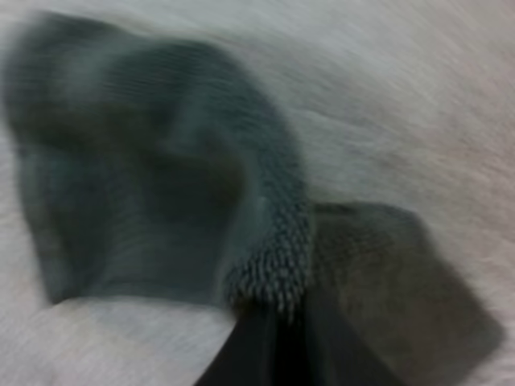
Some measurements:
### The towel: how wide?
Roughly 0.163 metres.

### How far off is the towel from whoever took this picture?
Roughly 0.262 metres.

